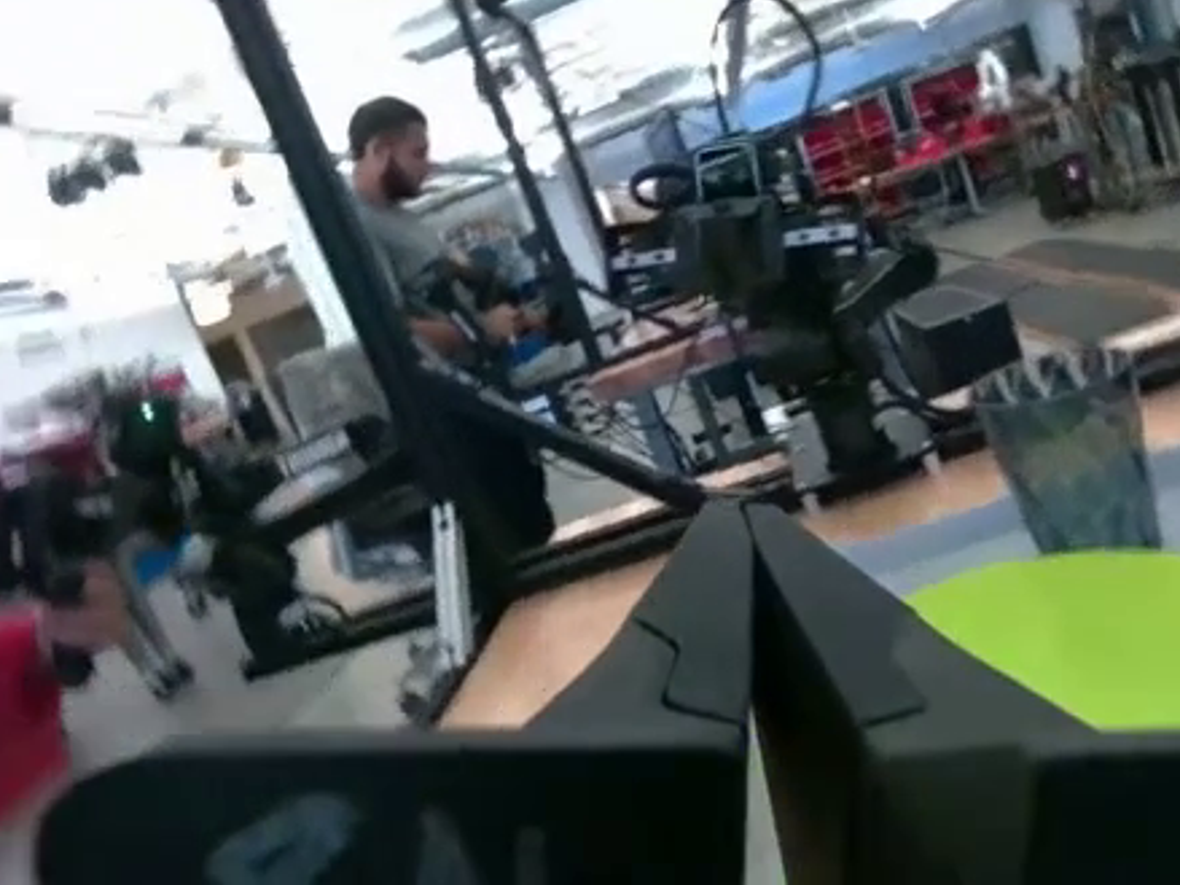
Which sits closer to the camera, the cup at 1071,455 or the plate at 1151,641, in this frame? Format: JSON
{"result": "plate"}
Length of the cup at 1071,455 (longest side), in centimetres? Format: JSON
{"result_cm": 11.6}
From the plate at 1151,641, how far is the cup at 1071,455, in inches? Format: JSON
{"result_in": 4.5}
